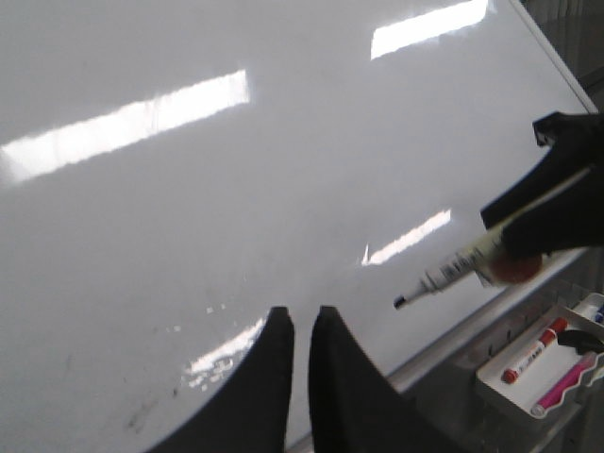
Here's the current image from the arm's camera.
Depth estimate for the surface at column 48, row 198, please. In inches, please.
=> 13 inches
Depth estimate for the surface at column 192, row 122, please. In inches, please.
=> 16 inches
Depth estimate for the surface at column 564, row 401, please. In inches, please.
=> 21 inches
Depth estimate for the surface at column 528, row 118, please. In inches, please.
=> 23 inches
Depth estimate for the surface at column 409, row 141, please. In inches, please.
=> 19 inches
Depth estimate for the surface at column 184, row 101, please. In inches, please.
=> 16 inches
